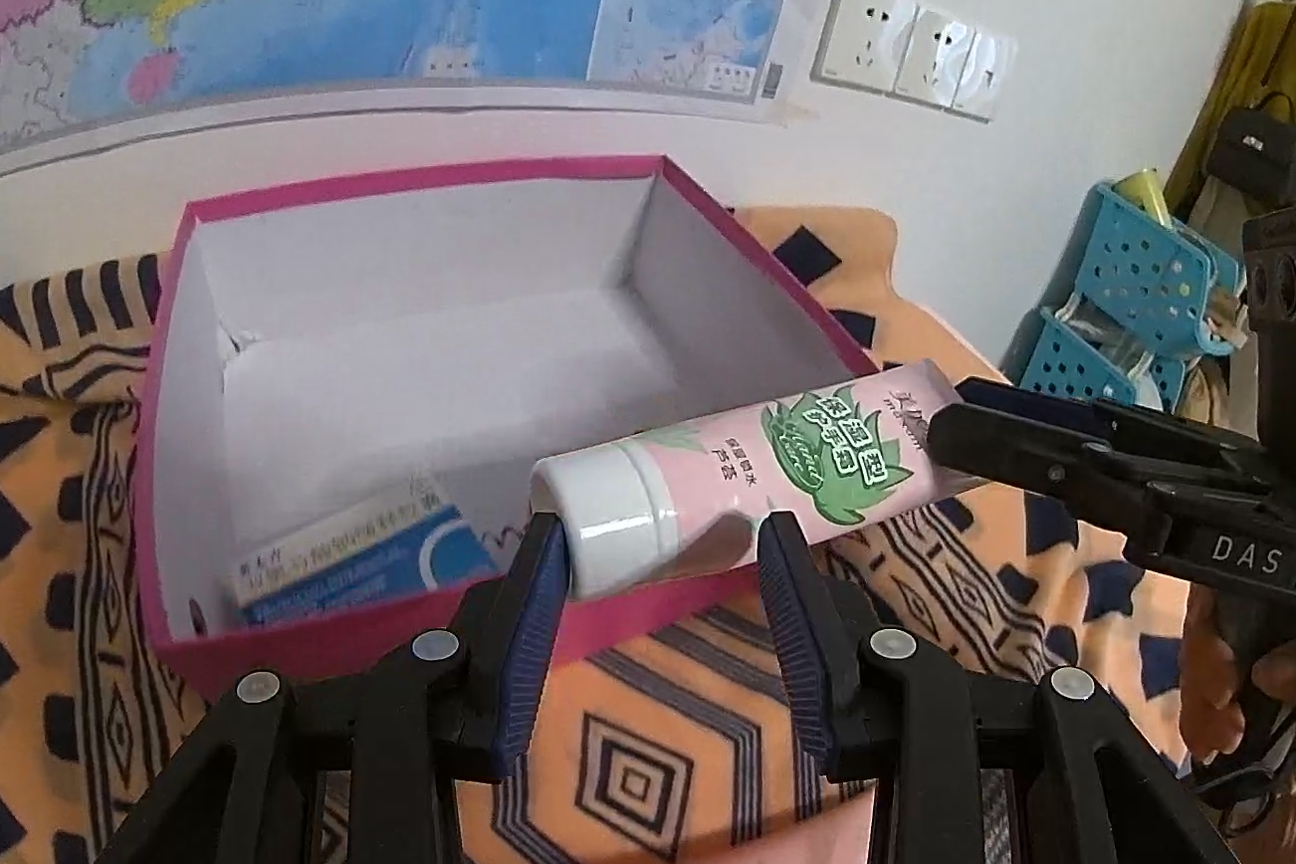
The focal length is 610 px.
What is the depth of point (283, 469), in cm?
26.6
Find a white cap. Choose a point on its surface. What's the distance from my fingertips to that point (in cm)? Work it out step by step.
Where the fingertips would meet: pixel (665, 531), depth ≈ 13.1 cm
White cap: pixel (622, 532), depth ≈ 11.6 cm
Forward = object depth - fingertip depth = 11.6 - 13.1 = -1.5 cm
Right of the fingertips ≈ -0.8 cm
Down from the fingertips ≈ -0.4 cm
Distance = √(forward² + right² + down²) = √((-1.5)² + (-0.8)² + (-0.4)²) = 1.7 cm
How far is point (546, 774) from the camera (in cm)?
20.0
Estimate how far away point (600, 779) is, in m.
0.20
